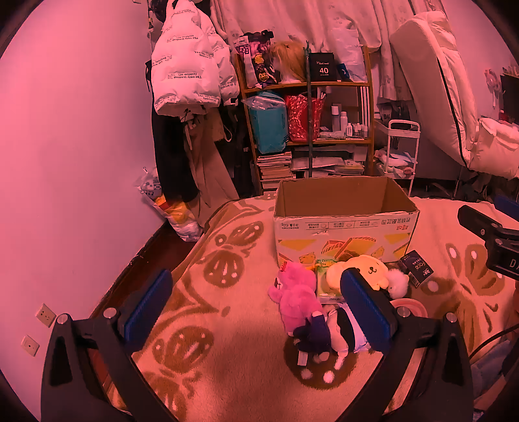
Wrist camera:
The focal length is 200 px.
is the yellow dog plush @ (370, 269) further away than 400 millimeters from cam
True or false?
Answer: false
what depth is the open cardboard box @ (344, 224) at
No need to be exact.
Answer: From the lens, the open cardboard box @ (344, 224) is about 277 millimeters away.
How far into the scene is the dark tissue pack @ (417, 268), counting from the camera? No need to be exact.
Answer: From where the picture was taken, the dark tissue pack @ (417, 268) is about 250 millimeters away.
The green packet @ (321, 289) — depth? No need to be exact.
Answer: The z-distance from the camera to the green packet @ (321, 289) is 266 millimeters.
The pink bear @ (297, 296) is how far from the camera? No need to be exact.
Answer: The z-distance from the camera to the pink bear @ (297, 296) is 255 millimeters.
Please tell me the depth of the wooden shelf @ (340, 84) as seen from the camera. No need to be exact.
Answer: The wooden shelf @ (340, 84) sits 803 millimeters from the camera.
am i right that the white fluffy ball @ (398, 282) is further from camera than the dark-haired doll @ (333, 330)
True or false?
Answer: true
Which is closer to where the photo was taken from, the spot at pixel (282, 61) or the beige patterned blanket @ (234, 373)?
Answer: Of the two, the spot at pixel (282, 61) and the beige patterned blanket @ (234, 373), the one nearest the camera is the beige patterned blanket @ (234, 373).
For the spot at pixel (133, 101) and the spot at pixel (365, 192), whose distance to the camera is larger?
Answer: Out of the spot at pixel (133, 101) and the spot at pixel (365, 192), the one further from the camera is the spot at pixel (133, 101).
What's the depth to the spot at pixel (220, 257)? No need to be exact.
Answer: The range from the camera to the spot at pixel (220, 257) is 418 millimeters.
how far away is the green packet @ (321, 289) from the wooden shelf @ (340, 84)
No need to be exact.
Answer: The Euclidean distance from the wooden shelf @ (340, 84) to the green packet @ (321, 289) measures 988 millimeters.
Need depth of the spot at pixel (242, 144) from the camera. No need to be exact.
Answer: In this image, the depth of the spot at pixel (242, 144) is roughly 1148 millimeters.
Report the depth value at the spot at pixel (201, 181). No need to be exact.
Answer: Along the camera's viewing axis, the spot at pixel (201, 181) is 1073 millimeters out.
